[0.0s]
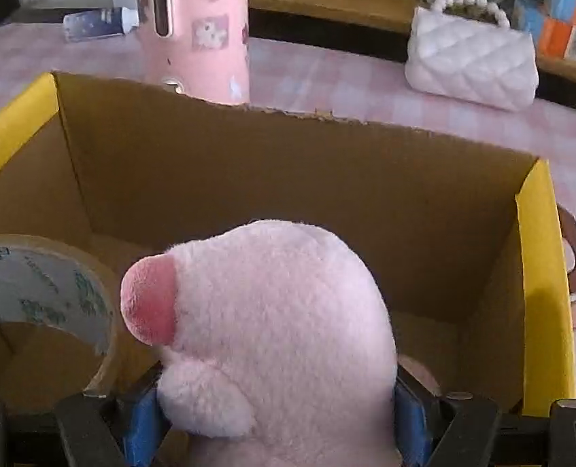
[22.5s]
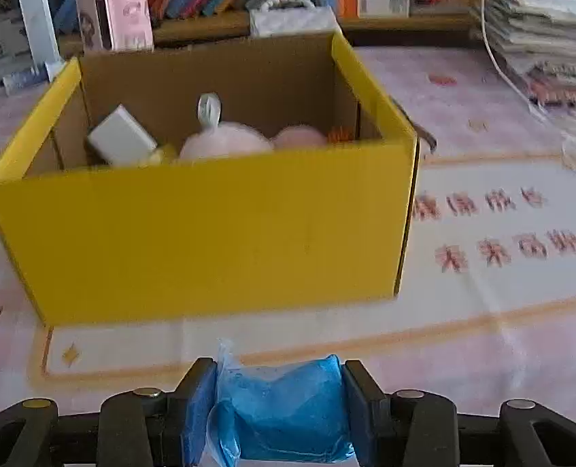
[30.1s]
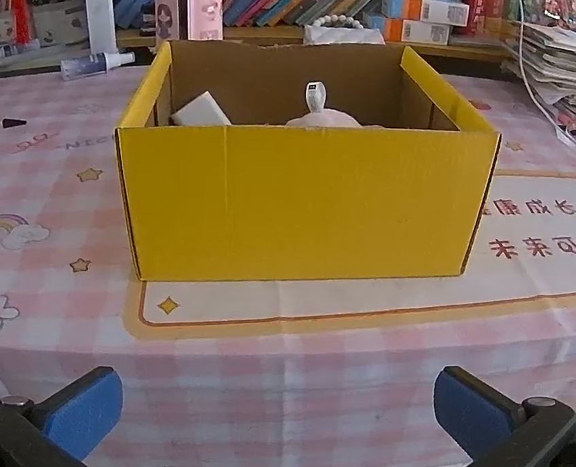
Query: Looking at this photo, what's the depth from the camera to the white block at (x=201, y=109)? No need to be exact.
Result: Approx. 461 mm.
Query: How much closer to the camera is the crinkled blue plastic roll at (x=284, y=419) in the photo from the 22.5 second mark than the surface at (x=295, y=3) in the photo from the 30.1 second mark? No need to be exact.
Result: 695 mm.
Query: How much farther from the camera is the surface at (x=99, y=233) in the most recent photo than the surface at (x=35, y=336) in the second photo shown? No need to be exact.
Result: 84 mm.
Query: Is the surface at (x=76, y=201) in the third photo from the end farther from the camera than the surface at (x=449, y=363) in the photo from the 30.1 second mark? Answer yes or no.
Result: No.
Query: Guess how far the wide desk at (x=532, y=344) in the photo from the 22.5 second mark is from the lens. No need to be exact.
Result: Approx. 295 mm.
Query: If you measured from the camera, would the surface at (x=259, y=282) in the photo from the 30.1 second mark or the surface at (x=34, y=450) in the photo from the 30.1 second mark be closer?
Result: The surface at (x=34, y=450) in the photo from the 30.1 second mark.
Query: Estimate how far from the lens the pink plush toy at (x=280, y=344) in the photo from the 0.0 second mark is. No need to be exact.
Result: Approx. 107 mm.
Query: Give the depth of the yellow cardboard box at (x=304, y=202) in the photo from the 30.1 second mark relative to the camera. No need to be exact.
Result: Approx. 316 mm.
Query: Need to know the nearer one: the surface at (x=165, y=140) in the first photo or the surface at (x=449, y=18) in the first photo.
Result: The surface at (x=165, y=140) in the first photo.
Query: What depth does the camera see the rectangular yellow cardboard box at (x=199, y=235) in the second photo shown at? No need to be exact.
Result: Approx. 276 mm.
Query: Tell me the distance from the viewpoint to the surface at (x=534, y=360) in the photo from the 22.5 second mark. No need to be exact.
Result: Approx. 287 mm.
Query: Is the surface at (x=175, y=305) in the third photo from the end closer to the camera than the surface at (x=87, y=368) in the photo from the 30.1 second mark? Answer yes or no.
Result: Yes.
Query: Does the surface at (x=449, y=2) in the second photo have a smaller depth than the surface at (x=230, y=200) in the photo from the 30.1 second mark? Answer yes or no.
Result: No.
